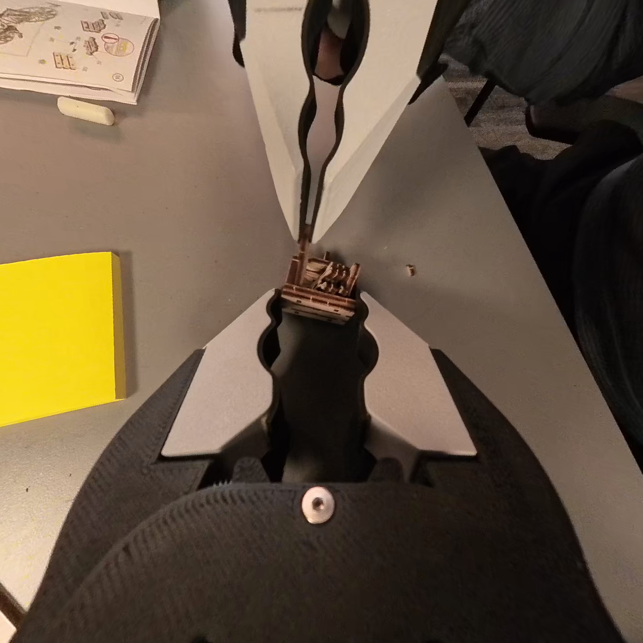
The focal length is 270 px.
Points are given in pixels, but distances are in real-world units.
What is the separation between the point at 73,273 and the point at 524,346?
253mm

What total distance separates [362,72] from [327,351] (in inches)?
4.55

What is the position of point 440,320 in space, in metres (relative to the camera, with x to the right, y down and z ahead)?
(0.072, -0.001, 0.163)

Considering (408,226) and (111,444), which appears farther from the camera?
(408,226)

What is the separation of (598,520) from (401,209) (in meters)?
0.206

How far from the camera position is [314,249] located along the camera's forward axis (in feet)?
0.545

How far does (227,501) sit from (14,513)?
0.132 m

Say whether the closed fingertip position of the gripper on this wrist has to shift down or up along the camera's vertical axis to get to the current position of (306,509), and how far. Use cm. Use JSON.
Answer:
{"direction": "down", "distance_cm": 5.0}

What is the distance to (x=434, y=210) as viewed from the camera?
18.8cm

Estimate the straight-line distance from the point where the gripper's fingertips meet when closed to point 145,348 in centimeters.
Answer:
9.5

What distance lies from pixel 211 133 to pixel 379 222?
129mm

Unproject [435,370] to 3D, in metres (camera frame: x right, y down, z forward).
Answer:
(0.036, 0.016, 0.086)

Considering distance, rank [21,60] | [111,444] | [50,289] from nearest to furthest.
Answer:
[111,444], [50,289], [21,60]

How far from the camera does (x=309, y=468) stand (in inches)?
5.13

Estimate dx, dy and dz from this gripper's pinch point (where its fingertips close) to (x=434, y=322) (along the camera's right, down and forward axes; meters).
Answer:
(0.068, 0.015, 0.010)

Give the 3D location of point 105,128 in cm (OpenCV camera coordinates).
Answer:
(-13.8, -12.3, 17.2)

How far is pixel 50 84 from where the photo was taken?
173 mm

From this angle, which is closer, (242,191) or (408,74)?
(408,74)

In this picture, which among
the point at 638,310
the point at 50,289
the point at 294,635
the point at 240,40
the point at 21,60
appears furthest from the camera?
the point at 638,310

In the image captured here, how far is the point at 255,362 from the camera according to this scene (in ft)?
0.287

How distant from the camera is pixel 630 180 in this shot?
0.227 m

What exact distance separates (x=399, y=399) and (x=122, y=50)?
0.277 m

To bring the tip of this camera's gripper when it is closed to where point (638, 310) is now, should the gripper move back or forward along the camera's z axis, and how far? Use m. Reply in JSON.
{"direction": "forward", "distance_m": 0.050}

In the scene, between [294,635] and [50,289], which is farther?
[50,289]

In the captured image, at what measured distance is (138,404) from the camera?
129mm

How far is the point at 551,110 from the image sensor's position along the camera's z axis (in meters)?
0.376

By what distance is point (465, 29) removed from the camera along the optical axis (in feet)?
0.602
